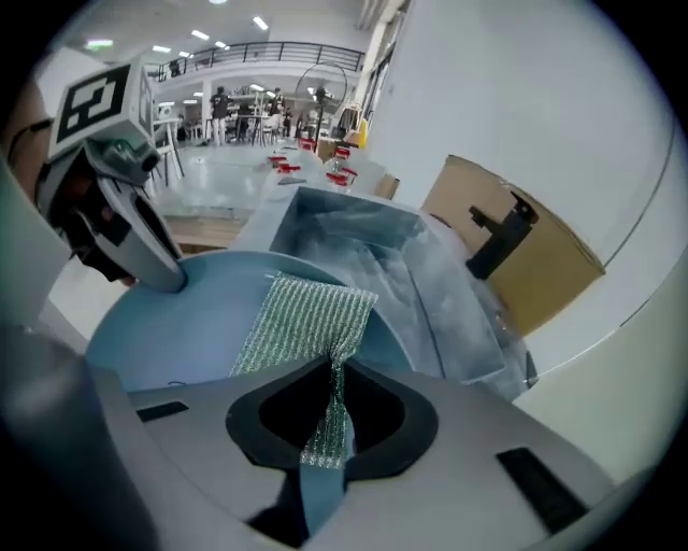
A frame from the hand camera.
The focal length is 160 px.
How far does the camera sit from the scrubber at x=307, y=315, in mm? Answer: 120 mm
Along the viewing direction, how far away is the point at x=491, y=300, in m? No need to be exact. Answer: 0.24 m
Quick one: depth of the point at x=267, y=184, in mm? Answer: 785 mm
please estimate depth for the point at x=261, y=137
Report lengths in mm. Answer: 2709 mm
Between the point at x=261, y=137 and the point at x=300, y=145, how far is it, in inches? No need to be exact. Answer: 123 in
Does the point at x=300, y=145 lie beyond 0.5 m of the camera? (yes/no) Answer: yes
